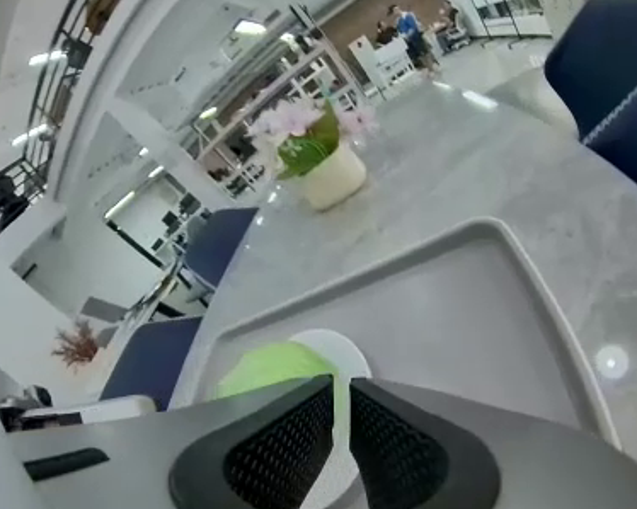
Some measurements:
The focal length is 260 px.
Q: Report the depth value at point (324, 325). Measure in cm. Reply in plain English.
A: Roughly 26 cm from the viewpoint.
Q: How far is point (239, 441) from point (288, 26), in cm? Reply in plain English.
A: That's roughly 290 cm.
Q: Need to know the nearer one: point (239, 441) or point (409, 77). Reply in plain English.
A: That would be point (239, 441).
Q: Is point (552, 162) at less than 40 cm from the camera? Return a boolean.
A: true
Q: Please tell me whether point (247, 230) or point (568, 217) is farther from the camera. Reply in plain English.
A: I think point (247, 230).
Q: depth from camera for point (288, 26)
Measure in cm. Reply in plain English.
A: 194 cm or so.
Q: I want to know how far point (247, 230) is from point (552, 162). Measure in cm. Reply in plain English.
A: 73 cm or so.
